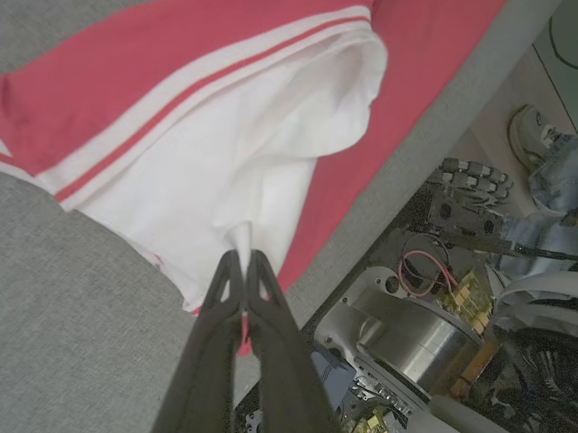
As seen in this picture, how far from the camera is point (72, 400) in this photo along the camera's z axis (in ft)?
0.495

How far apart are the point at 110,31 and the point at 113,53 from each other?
0.011m

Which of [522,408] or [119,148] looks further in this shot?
[522,408]

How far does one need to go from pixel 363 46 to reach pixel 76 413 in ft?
0.784

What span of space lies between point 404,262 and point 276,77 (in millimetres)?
443

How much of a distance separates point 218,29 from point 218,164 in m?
0.066

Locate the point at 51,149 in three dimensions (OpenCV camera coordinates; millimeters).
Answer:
(-105, -30, 128)

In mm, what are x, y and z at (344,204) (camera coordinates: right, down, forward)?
(34, -8, 211)

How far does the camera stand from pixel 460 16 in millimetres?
244

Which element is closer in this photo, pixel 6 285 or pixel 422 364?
pixel 6 285

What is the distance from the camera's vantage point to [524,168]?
0.814 meters

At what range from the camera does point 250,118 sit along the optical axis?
0.147m

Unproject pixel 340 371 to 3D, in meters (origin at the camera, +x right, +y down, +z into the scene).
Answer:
(0.066, 0.201, 0.414)

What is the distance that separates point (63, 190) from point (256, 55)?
4.25 inches

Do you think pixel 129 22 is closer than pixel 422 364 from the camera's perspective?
Yes

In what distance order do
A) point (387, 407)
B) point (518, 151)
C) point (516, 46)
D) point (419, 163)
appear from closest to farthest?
point (419, 163)
point (516, 46)
point (387, 407)
point (518, 151)

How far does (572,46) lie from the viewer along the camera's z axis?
775 mm

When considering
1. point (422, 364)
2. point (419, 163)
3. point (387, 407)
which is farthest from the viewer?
point (387, 407)

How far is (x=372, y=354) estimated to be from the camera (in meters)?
0.405

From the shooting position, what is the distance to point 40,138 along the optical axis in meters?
0.127

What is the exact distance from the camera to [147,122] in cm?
13.9

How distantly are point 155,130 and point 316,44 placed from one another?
87 millimetres

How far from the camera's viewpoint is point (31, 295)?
0.136 m
